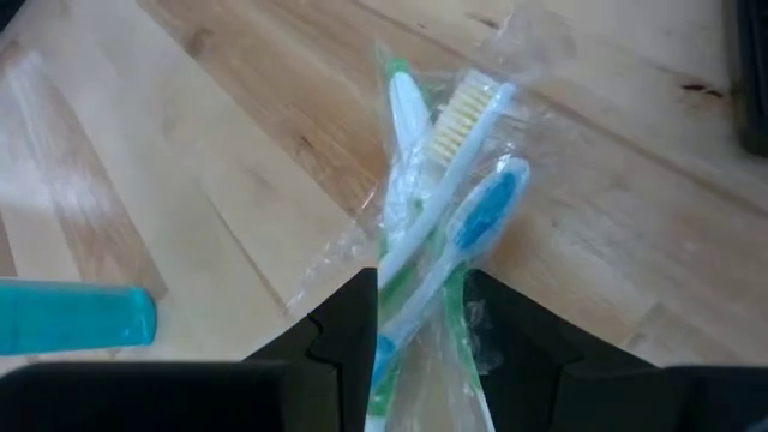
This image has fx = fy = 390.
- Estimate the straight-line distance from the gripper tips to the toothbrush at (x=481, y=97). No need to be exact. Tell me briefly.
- 6 cm from the fingertips.
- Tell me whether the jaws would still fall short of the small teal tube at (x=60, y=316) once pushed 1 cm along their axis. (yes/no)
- Yes.
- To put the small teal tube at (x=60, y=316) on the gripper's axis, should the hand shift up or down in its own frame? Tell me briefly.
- You'd move down.
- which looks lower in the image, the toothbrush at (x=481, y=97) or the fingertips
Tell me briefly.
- In the image, the fingertips appear lower than the toothbrush at (x=481, y=97).
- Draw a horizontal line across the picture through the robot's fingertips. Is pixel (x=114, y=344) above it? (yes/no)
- No.
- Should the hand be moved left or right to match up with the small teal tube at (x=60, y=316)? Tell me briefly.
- From what I can see, left.
